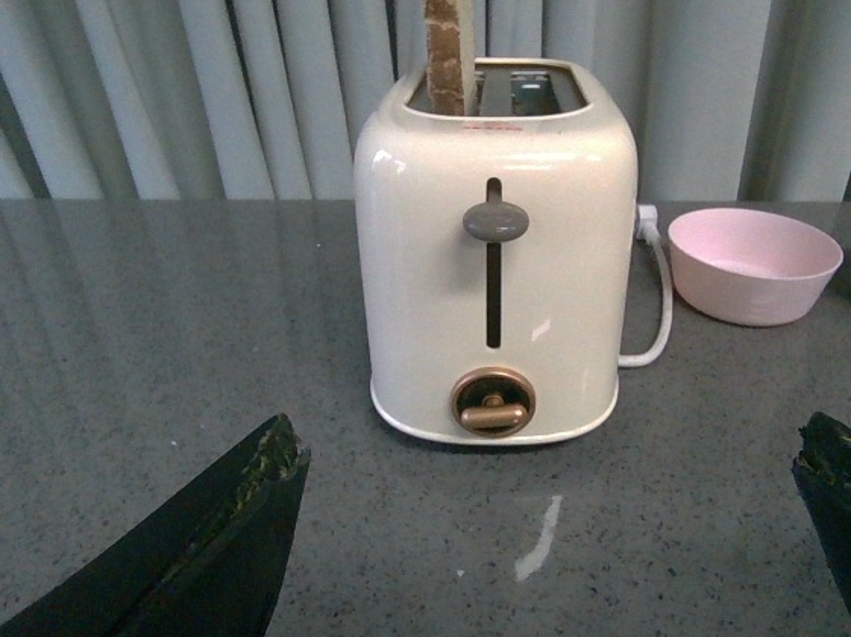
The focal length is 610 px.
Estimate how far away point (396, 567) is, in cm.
25.2
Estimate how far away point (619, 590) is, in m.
0.24
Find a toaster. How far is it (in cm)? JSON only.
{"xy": [496, 214], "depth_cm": 22.0}
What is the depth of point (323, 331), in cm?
40.9
